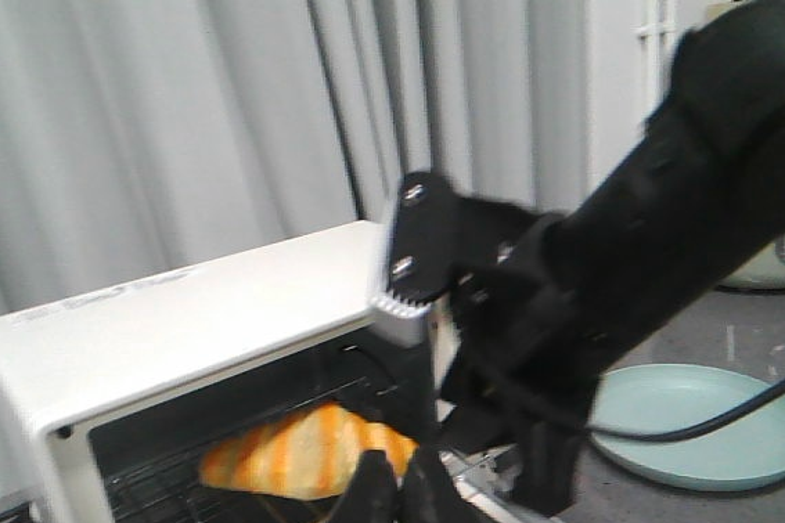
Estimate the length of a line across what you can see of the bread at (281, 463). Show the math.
Real span ≈ 13.4 cm
Endpoints: (209, 486), (392, 430)
Apparent span = √((392 - 209)² + (486 - 430)²) = 191 px
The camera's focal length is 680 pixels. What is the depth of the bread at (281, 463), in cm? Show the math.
Depth = focal length · real span / apparent span = 680 · 13.4 / 191 = 47.7 cm
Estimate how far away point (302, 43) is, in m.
0.721
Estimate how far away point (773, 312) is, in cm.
85.3
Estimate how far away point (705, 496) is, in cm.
55.1
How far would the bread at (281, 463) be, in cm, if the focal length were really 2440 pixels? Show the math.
Depth = focal length · real span / apparent span = 2440 · 13.4 / 191 = 171.2 cm
